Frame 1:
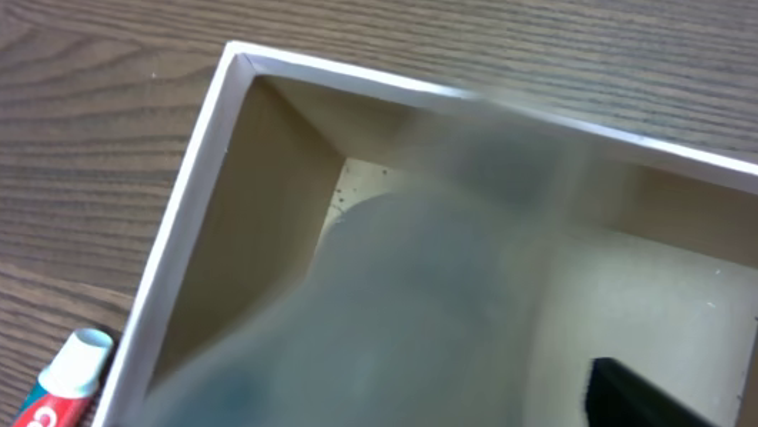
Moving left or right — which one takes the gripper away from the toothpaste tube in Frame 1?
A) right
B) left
A)

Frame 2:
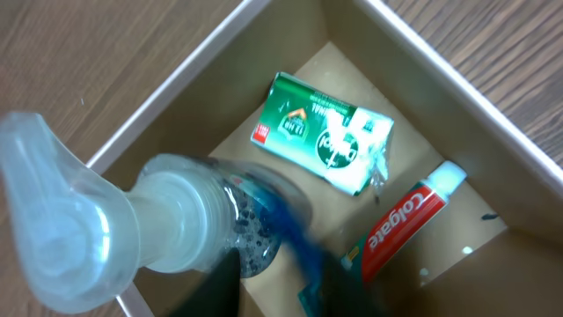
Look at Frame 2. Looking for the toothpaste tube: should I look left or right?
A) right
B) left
A)

